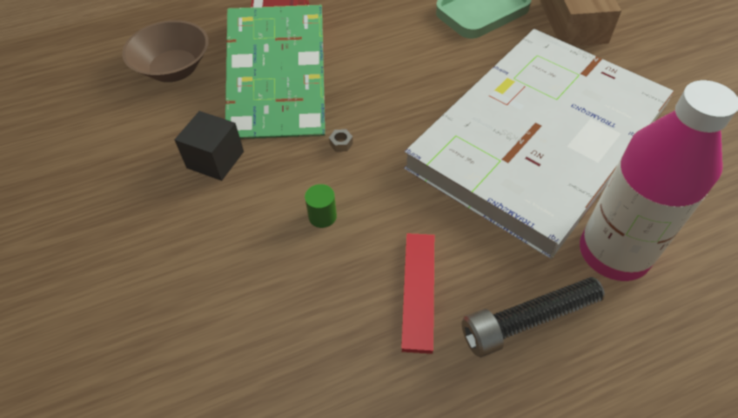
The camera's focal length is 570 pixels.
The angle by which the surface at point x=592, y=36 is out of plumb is 0 deg.
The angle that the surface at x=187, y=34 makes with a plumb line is 36 deg.
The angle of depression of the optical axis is 54 deg.
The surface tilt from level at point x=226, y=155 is 90 deg.
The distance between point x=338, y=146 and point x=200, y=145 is 0.124 m.
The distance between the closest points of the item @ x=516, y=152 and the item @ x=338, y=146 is 0.056 m.
